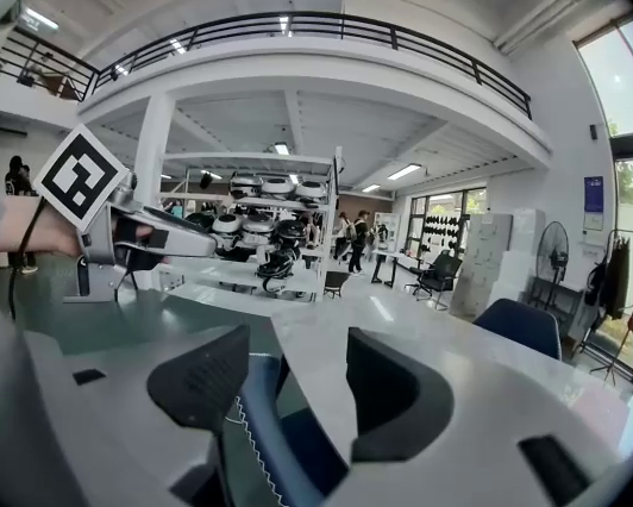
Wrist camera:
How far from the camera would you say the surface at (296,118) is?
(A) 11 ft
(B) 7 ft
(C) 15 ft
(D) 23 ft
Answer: B
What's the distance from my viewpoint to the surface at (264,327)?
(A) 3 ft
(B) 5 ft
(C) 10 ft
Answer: B
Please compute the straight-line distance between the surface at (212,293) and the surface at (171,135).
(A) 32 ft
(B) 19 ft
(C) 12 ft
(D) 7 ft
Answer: C
